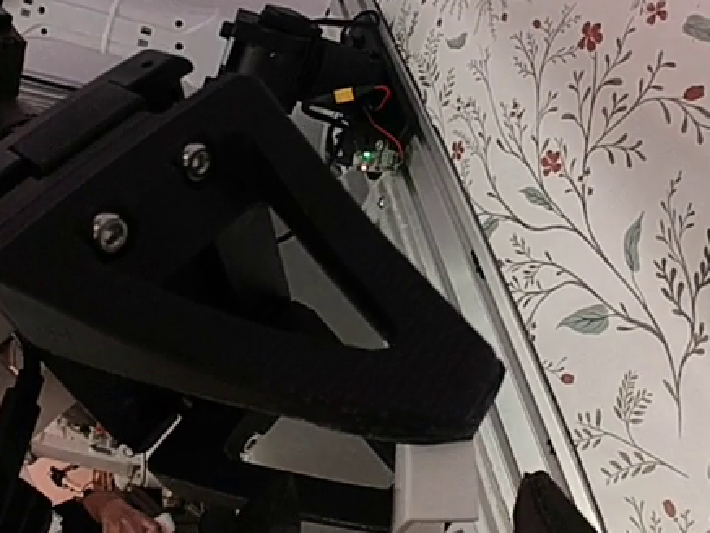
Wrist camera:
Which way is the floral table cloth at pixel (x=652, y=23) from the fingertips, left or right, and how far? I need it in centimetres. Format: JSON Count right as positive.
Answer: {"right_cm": 13.3}
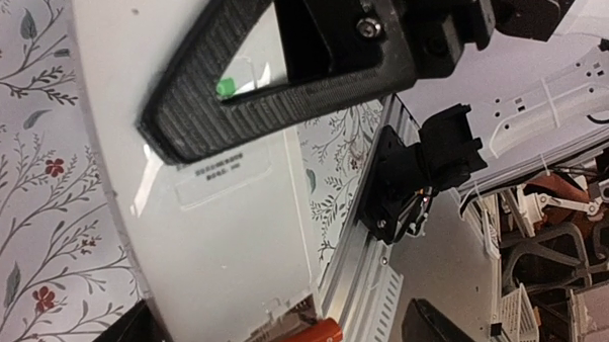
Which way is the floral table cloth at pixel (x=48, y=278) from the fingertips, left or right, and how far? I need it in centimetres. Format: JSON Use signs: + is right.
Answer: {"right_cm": -14.6}
